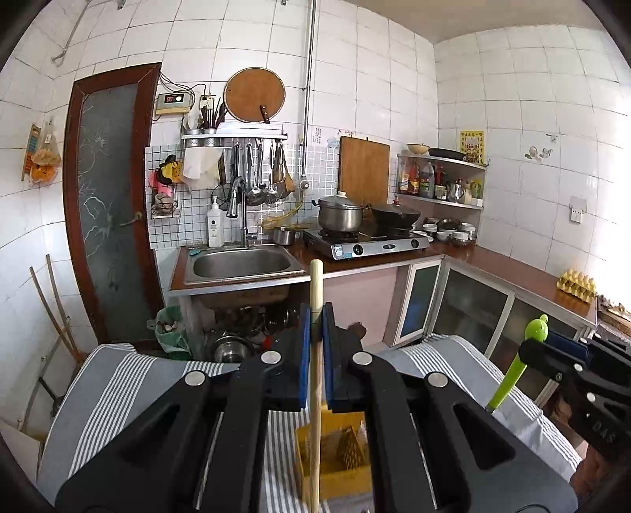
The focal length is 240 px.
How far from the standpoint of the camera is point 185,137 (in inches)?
40.33

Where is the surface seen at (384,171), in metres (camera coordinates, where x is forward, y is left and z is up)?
(1.705, -0.521, 0.605)

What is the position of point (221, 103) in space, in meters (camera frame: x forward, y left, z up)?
(1.124, 0.529, 0.841)

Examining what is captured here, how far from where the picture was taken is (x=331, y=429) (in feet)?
0.820

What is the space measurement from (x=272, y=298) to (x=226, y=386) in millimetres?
1043

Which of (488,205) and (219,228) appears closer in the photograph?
(219,228)

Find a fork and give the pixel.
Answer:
(517, 367)

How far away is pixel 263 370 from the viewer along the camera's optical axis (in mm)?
73

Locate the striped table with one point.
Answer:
[114, 379]

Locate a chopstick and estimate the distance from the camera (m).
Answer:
[316, 300], 0.121 m

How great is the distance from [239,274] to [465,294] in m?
1.310

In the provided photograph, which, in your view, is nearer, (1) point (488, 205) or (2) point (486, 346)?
(2) point (486, 346)

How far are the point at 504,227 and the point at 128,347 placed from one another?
226.0 centimetres

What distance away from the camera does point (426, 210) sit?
2036 mm

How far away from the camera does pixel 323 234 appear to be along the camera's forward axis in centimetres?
129.6

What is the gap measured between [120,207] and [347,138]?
1.512 m

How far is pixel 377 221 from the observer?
4.919 feet

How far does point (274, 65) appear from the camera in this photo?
1173mm

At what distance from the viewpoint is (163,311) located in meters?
1.204

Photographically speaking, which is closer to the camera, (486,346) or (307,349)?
(307,349)

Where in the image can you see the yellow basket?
(335, 470)
